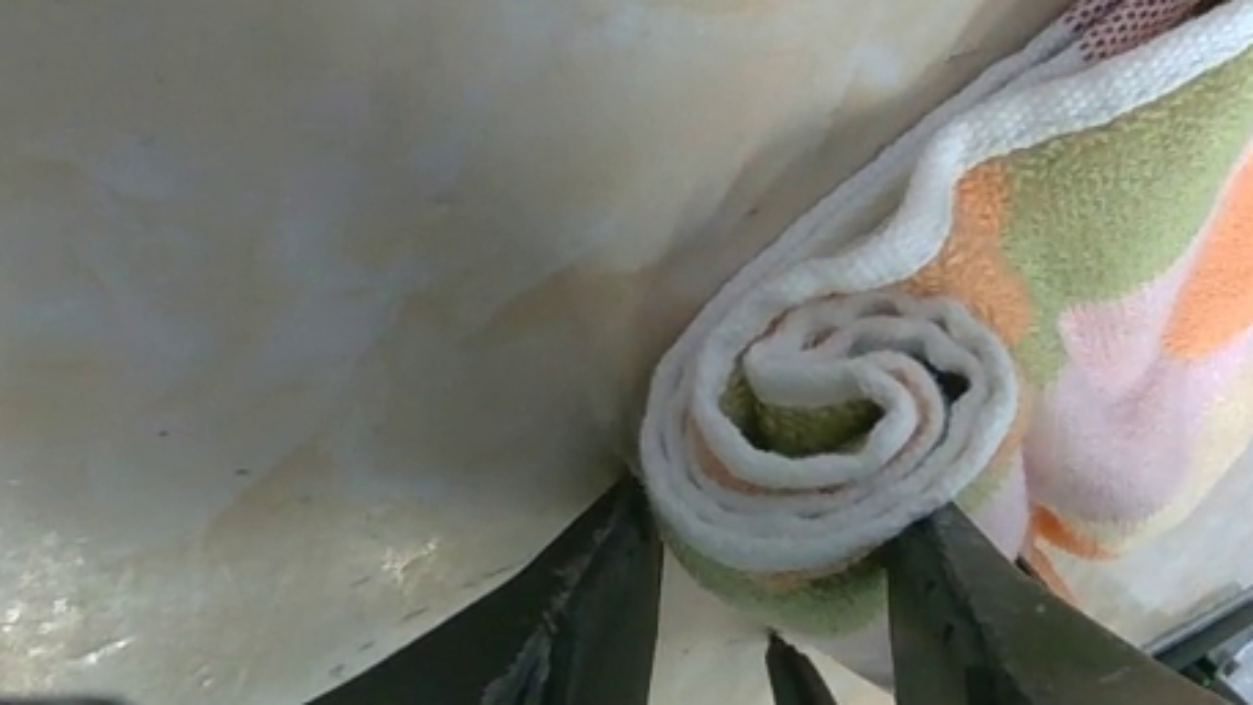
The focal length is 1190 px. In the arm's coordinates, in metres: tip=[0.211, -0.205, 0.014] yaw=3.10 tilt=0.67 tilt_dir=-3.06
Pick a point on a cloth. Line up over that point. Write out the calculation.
Cloth: at (1109, 319)
Spot straight below the gripper: (762, 501)
Gap right in the image ≈ 0.057 m
Gap up in the image ≈ 0.003 m
Image right, in the arm's axes = (cos(yaw), sin(yaw)) = (cos(3.10), sin(3.10)) = (-0.999, 0.042)
Image up, in the arm's axes = (-sin(yaw), cos(yaw)) = (-0.042, -0.999)
Move = gap right * image right + gap up * image up = 0.057 * (-0.999, 0.042) + 0.003 * (-0.042, -0.999) = (-0.057, -0.001) m
New position = tip + move = (0.211, -0.205) + (-0.057, -0.001) = (0.154, -0.206) m
Distance to move = sqrt((-0.057)^2 + (-0.001)^2) = 0.057 m
Lined up before moving (within 0.02 m)? 0.057 >= 0.02, so no
